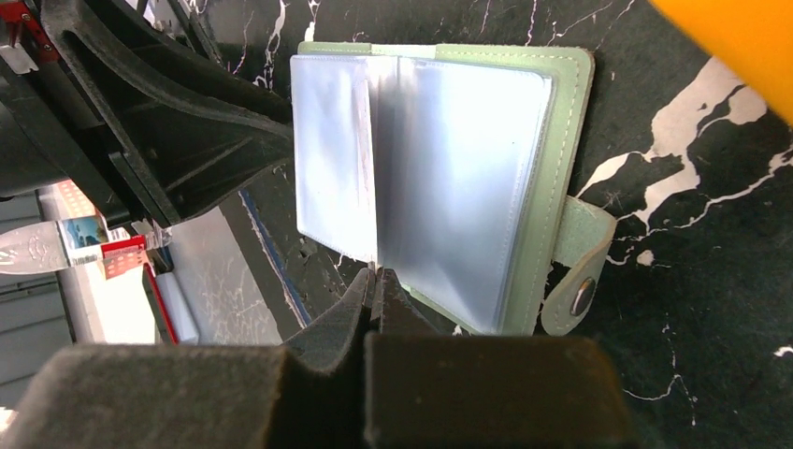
**To crop this photo so the wallet @ (439, 125) stays in but the round metal stud @ (584, 295) is cut off, which side should I trim from, left or right?**
Right.

**To guard the wallet @ (439, 125) against a sideways collision with the round metal stud @ (584, 295), on which side of the wallet @ (439, 125) should a bumper go, left or right?**
Right.

**Printing this photo line by line beginning at the top, would the round metal stud @ (584, 295) start printing later than the wallet @ (439, 125)?**
Yes.

